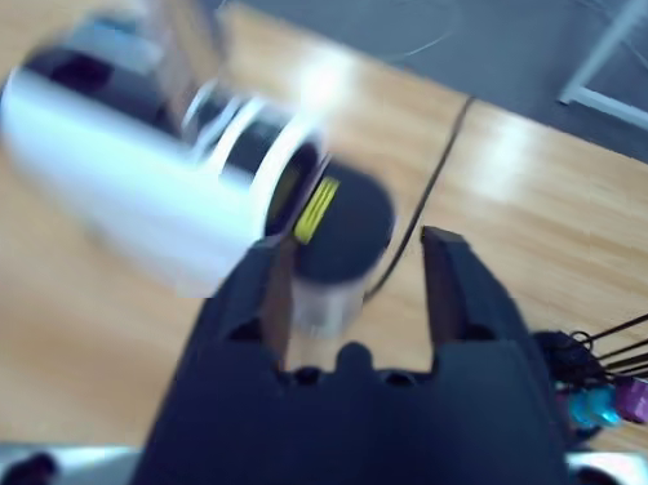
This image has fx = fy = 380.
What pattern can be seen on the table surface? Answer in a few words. Light wood grain
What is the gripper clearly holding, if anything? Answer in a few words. Nothing clearly held
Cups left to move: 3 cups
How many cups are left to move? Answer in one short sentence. There are 3 cups left to move.
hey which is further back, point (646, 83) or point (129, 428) point (646, 83)
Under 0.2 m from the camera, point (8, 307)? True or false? False.
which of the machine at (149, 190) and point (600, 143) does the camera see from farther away point (600, 143)
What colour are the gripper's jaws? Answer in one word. Black
